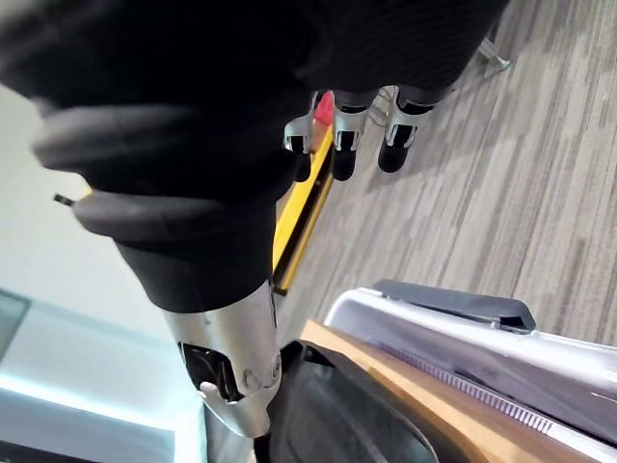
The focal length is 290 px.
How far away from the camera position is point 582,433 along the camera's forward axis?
0.705ft

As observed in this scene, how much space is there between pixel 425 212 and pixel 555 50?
668 millimetres

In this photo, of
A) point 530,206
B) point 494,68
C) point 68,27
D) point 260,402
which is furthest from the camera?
point 494,68

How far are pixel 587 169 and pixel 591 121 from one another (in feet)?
0.50

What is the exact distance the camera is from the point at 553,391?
0.20m

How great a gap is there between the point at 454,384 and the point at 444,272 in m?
0.81

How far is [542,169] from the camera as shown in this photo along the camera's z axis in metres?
0.82

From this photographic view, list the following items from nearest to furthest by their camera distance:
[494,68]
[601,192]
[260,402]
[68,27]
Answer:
[68,27] → [260,402] → [601,192] → [494,68]

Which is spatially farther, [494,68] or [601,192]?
[494,68]

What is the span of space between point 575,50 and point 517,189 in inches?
19.37

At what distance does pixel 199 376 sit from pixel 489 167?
46.59 inches

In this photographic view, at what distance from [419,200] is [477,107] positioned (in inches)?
17.20

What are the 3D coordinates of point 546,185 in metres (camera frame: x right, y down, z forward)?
(0.669, -0.152, 0.791)

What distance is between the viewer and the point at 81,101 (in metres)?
0.04

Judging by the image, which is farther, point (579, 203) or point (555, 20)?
point (555, 20)

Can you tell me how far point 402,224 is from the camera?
1314 mm

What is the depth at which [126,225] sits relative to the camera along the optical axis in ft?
0.17

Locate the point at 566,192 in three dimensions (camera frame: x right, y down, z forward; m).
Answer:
(0.673, -0.125, 0.733)

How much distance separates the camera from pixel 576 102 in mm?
815

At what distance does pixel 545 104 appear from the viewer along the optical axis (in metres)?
0.91

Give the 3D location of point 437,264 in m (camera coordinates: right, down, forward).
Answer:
(0.476, 0.079, 1.013)

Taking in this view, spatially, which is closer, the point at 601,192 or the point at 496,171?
the point at 601,192

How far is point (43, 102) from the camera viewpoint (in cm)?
4.3
